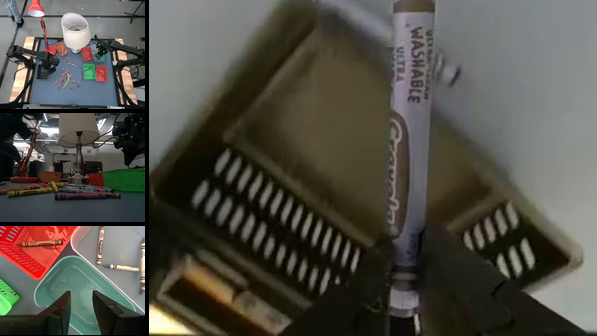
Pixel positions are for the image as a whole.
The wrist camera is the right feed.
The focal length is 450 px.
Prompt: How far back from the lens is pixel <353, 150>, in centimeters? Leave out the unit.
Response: 22.6

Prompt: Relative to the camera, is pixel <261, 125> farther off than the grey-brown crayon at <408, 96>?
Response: yes

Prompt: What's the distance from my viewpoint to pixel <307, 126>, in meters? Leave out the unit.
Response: 0.221

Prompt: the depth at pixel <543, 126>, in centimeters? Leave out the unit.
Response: 22.1

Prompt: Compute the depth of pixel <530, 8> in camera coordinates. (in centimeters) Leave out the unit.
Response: 19.1

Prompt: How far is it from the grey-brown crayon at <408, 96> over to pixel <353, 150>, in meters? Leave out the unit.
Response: 0.137

